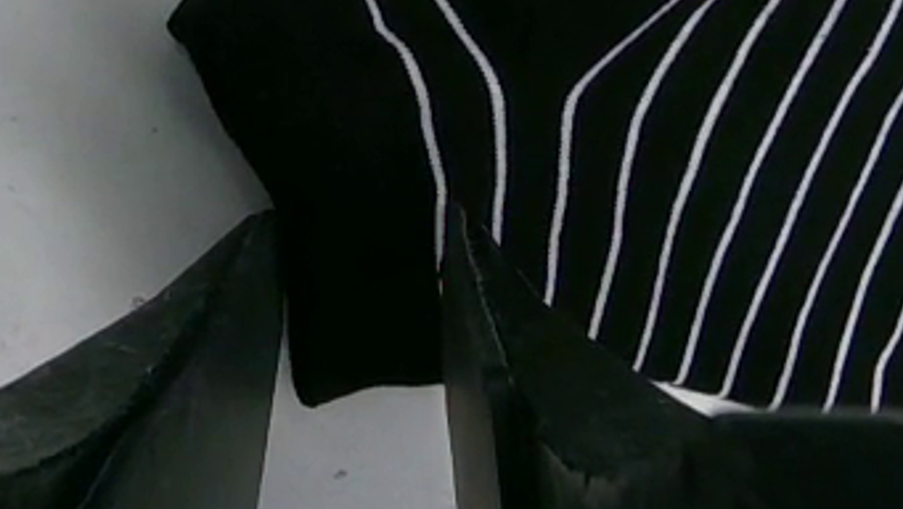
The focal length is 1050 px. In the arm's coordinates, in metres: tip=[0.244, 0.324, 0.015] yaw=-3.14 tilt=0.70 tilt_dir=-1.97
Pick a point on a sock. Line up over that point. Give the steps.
Sock: pixel (801, 181)
Going straight down, the gripper lands at: (355, 237)
Error right in the picture ≈ 0.078 m
Error up in the picture ≈ 0.001 m
Picture right, in the arm's axes = (cos(yaw), sin(yaw)) = (cos(-3.14), sin(-3.14)) = (-1.000, -0.002)
Picture up, in the arm's axes = (-sin(yaw), cos(yaw)) = (0.002, -1.000)
Move = error right × picture right + error up × picture up = 0.078 × (-1.000, -0.002) + 0.001 × (0.002, -1.000) = (-0.078, -0.001) m
Target = tip + move = (0.244, 0.324) + (-0.078, -0.001) = (0.166, 0.323) m
Distance to move = √((-0.078)² + (-0.001)²) = 0.078 m
Lined up before the move (within 0.02 m)? 0.078 ≥ 0.02, so no
